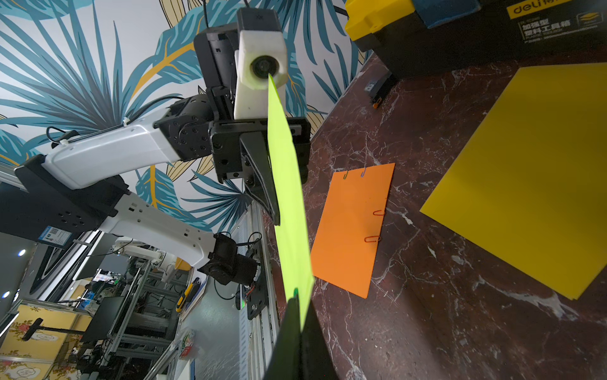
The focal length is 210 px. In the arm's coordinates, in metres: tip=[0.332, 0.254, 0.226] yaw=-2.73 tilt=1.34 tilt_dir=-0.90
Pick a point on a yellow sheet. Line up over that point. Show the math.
Yellow sheet: at (519, 194)
Spot straight below the gripper: (464, 363)
Offset right in the image ≈ 0.115 m
Offset up in the image ≈ 0.122 m
Image right, in the arm's axes = (cos(yaw), sin(yaw)) = (cos(-2.73), sin(-2.73)) = (-0.916, -0.400)
Image up, in the arm's axes = (-sin(yaw), cos(yaw)) = (0.400, -0.916)
Move = offset right · image right + offset up · image up = 0.115 · (-0.916, -0.400) + 0.122 · (0.400, -0.916) = (-0.057, -0.158) m
Goal = tip + move = (0.332, 0.254) + (-0.057, -0.158) = (0.275, 0.096) m
Length of the move = √((-0.057)² + (-0.158)²) = 0.168 m
Lined up before the move (within 0.02 m)? 0.168 ≥ 0.02, so no
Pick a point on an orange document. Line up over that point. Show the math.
Orange document: at (344, 250)
Spot straight below the gripper: (464, 363)
Offset right in the image ≈ -0.116 m
Offset up in the image ≈ 0.157 m
Image right, in the arm's axes = (cos(yaw), sin(yaw)) = (cos(-2.73), sin(-2.73)) = (-0.916, -0.400)
Image up, in the arm's axes = (-sin(yaw), cos(yaw)) = (0.400, -0.916)
Move = offset right · image right + offset up · image up = -0.116 · (-0.916, -0.400) + 0.157 · (0.400, -0.916) = (0.169, -0.097) m
Goal = tip + move = (0.332, 0.254) + (0.169, -0.097) = (0.501, 0.157) m
Length of the move = √(0.169² + (-0.097)²) = 0.195 m
Lined up before the move (within 0.02 m)? 0.195 ≥ 0.02, so no
